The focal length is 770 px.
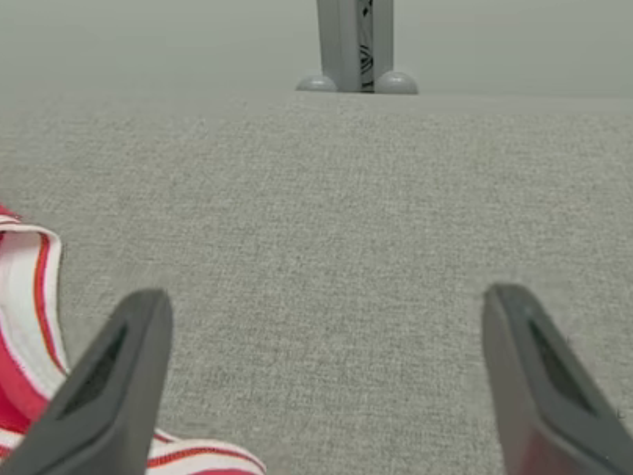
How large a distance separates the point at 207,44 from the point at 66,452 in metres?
0.661

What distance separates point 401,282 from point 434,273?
0.50 inches

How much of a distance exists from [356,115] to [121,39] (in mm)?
401

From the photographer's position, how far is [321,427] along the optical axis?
213 millimetres

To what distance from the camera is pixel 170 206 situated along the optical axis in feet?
1.018

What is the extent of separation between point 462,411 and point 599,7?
0.526 metres

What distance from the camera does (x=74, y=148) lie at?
359mm

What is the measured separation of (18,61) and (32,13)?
54 mm

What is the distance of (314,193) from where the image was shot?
12.39 inches

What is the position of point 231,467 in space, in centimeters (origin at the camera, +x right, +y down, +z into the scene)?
(-2.0, 5.5, 18.3)

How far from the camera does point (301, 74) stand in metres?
0.709

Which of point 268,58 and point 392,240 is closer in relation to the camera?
point 392,240

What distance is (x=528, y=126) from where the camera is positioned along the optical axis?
36.6cm

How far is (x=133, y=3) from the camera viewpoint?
688 millimetres

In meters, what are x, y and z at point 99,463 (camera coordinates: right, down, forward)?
(-0.022, 0.023, 0.078)

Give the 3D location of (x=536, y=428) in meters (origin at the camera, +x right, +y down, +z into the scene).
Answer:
(0.023, 0.020, 0.083)

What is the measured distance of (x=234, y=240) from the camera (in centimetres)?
28.7

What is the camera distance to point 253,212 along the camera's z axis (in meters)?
0.304
